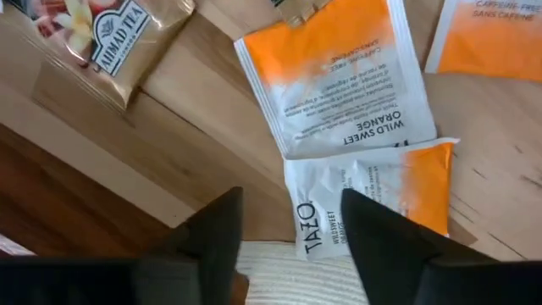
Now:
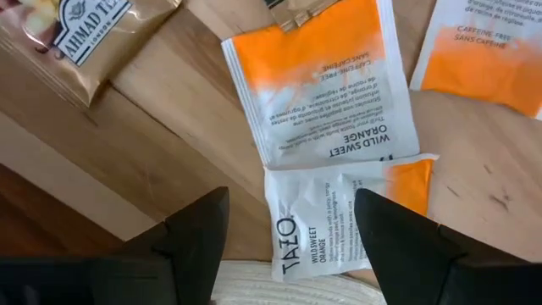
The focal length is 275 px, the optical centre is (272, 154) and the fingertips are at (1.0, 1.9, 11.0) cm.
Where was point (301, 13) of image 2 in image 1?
[306, 8]
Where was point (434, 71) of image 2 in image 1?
[452, 52]
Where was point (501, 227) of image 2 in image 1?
[537, 208]
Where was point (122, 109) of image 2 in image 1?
[154, 112]
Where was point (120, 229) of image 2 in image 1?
[164, 214]
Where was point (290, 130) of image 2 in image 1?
[304, 120]
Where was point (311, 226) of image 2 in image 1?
[330, 211]
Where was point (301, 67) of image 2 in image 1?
[311, 60]
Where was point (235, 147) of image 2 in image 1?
[255, 139]
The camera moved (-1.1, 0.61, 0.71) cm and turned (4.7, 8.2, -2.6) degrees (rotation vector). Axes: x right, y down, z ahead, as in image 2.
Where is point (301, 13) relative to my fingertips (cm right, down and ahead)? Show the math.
In image 1: (306, 8)
Lens distortion: small
With the camera's turn undone = (306, 8) rotated by (-4.7, -8.2, 2.6) degrees = (272, 38)
Parallax in x = 272 − 301 = -29 px
Pixels from centre = 272 − 272 = 0 px
Depth = (focal length × move right − pixels from centre × move ahead) / parallax = (275 × (-1.1) − 0 × 0.71) / (-29) = (-302.5 − 0) / (-29) = -302.5 / (-29) = 10.4 cm
Right of the camera = (x − centre x) × depth / focal length = (301 − 272) × 10.4 / 275 = 1.1 cm
Down from the camera = (y − centre y) × depth / focal length = (13 − 154) × 10.4 / 275 = -5.3 cm
From the fingertips = (right, down, depth) − fingertips = (1.1, -5.3, 10.4) − (1.0, 1.9, 11.0) = (0.1, -7.2, -0.6) cm
Between the fingers? no
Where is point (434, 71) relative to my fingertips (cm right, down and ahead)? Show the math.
In image 1: (452, 52)
Lens distortion: small
With the camera's turn undone = (452, 52) rotated by (-4.7, -8.2, 2.6) degrees = (400, 90)
Parallax in x = 400 − 434 = -34 px
Pixels from centre = 400 − 272 = 128 px
Depth = (focal length × move right − pixels from centre × move ahead) / parallax = (275 × (-1.1) − 128 × 0.71) / (-34) = (-302.5 − 90.88) / (-34) = -393.38 / (-34) = 11.6 cm
Right of the camera = (x − centre x) × depth / focal length = (434 − 272) × 11.6 / 275 = 6.8 cm
Down from the camera = (y − centre y) × depth / focal length = (71 − 154) × 11.6 / 275 = -3.5 cm
From the fingertips = (right, down, depth) − fingertips = (6.8, -3.5, 11.6) − (1.0, 1.9, 11.0) = (5.8, -5.4, 0.6) cm
Between the fingers? no
